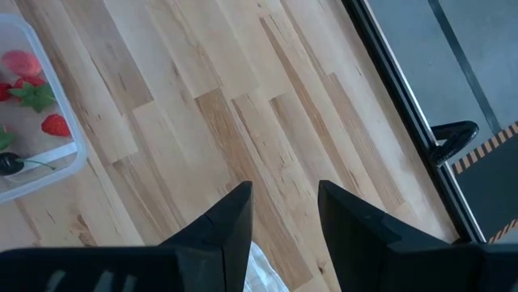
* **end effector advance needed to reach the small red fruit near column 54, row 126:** 18.4 cm
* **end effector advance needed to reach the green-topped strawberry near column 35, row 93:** 18.6 cm
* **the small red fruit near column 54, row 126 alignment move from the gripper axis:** left by 24.4 cm; down by 2.5 cm
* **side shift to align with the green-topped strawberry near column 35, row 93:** left by 25.7 cm
